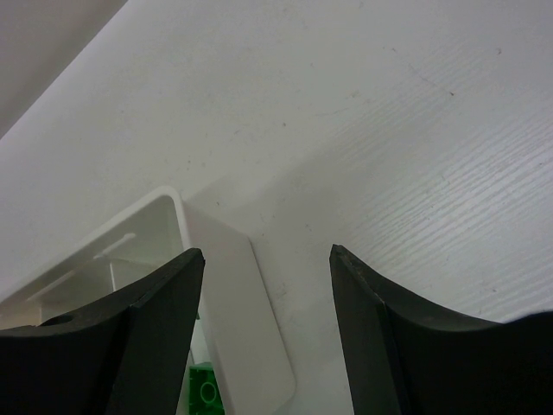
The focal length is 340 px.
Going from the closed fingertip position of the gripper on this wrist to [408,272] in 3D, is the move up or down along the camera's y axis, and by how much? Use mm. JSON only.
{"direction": "down", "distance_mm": 20}

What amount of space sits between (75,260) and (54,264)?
1.5 cm

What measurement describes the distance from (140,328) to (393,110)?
219mm

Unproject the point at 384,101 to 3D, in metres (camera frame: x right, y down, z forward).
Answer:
(0.077, -0.078, 0.245)

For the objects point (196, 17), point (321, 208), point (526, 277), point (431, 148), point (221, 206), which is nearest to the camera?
point (526, 277)

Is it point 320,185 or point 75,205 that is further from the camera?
point 75,205

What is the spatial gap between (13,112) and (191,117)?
15.12 inches

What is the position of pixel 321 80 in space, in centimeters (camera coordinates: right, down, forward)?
(3.5, -10.4, 27.5)

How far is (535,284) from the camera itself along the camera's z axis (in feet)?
0.596

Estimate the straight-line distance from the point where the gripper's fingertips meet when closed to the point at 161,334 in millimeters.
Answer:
62

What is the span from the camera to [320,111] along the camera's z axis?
269mm

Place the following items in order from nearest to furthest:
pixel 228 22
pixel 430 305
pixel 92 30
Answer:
pixel 430 305
pixel 228 22
pixel 92 30

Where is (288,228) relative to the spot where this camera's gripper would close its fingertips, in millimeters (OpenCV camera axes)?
(13, -5, 109)

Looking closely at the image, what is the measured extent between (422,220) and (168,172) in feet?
0.773

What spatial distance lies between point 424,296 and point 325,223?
8.0 centimetres

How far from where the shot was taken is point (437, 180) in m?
0.216

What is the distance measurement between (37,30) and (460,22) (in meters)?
0.514

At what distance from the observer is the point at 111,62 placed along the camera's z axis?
43.3cm

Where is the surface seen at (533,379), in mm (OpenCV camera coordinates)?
(27, 18, 35)

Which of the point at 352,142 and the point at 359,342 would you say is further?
the point at 352,142

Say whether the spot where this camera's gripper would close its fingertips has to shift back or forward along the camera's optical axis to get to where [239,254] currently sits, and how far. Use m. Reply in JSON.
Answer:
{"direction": "forward", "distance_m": 0.089}

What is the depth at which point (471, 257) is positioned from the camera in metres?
0.198

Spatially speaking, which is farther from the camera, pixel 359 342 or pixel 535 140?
pixel 535 140

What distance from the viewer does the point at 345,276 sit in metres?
0.116

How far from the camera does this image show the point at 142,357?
8.4 cm

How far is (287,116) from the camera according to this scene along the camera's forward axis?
282 millimetres

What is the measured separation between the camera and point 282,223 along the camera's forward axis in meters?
0.261
